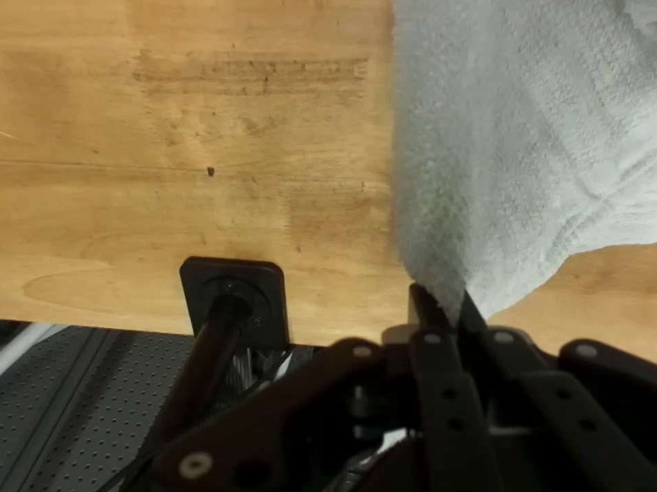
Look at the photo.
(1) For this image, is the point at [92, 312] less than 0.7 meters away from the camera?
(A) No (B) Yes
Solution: B
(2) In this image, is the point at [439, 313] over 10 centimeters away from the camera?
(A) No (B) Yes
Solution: B
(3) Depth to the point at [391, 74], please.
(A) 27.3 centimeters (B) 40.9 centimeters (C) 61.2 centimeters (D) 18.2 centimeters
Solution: A
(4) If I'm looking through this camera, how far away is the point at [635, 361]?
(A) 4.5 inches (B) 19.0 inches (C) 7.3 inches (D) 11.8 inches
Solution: A
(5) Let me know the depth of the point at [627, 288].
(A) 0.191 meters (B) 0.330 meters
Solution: B
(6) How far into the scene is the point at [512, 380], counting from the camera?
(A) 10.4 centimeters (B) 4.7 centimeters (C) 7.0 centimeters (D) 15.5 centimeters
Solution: A
